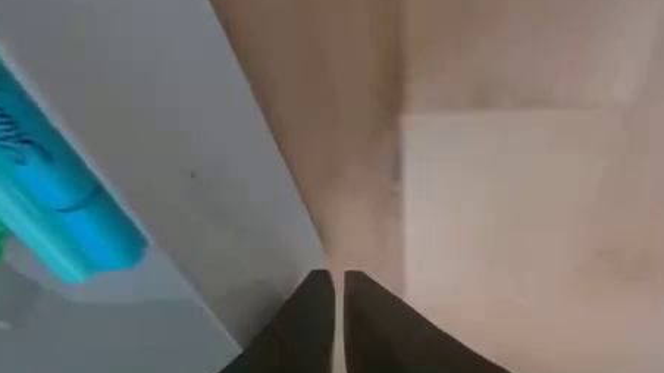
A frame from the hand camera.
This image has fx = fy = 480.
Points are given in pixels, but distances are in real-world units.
- Straight-line distance, the spot at [625, 269] to the spot at [266, 366]? A rough figure will do.
- 0.12 metres
- Range to the spot at [586, 256]? A rough figure will do.
- 0.14 metres
- What's the z-distance of the spot at [318, 6] from the camera? A rough figure will do.
- 0.10 metres
- Distance, the spot at [510, 229] to the spot at [318, 6]? A rough figure will do.
- 0.08 metres
- Looking at this photo, what's the depth of the spot at [510, 229]? A rough figure will do.
- 0.14 metres
- Okay, the spot at [266, 366] versus the spot at [528, 245]: which one's closer to the camera?
- the spot at [266, 366]
- Depth to the spot at [431, 229], please. A rough figure will do.
- 0.14 metres
